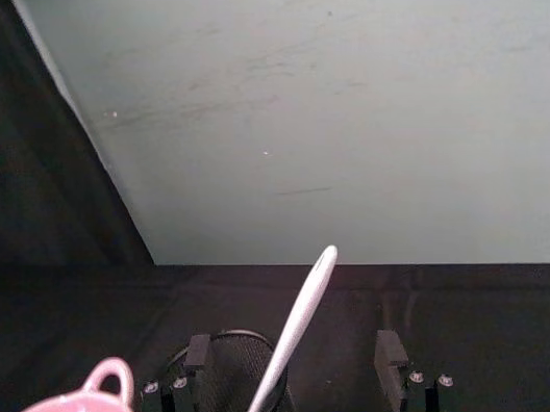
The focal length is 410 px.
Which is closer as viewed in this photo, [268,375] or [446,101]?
[268,375]

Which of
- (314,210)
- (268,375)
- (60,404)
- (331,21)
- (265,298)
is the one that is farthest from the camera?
(314,210)

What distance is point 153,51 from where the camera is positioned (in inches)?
30.11

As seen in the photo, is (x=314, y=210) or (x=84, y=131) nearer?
(x=314, y=210)

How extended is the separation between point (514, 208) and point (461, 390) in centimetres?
47.6

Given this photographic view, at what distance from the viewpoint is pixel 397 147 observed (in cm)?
70.0

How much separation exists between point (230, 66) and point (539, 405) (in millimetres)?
642

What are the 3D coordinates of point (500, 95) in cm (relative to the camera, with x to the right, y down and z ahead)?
(33.4, -16.4, 60.5)

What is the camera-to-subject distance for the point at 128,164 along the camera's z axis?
37.00 inches

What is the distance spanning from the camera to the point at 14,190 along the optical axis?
0.863 m

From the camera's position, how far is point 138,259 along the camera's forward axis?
103.4cm

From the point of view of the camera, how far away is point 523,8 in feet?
1.781

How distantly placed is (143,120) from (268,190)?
0.306 meters

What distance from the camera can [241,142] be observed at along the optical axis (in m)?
0.800

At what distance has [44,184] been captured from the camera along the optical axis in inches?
35.39

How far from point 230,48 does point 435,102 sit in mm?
355

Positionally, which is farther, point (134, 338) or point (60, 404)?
point (134, 338)

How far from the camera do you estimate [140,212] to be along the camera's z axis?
101.1cm

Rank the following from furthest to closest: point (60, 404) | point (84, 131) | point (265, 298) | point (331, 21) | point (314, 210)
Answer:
point (84, 131) > point (314, 210) > point (331, 21) > point (265, 298) > point (60, 404)

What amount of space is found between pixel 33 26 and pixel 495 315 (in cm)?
95.7

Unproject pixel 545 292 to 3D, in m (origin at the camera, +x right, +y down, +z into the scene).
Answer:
(0.236, 0.076, 0.362)

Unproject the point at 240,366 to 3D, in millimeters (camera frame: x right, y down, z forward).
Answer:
(-25, 113, 290)

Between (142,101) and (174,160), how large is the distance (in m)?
0.140
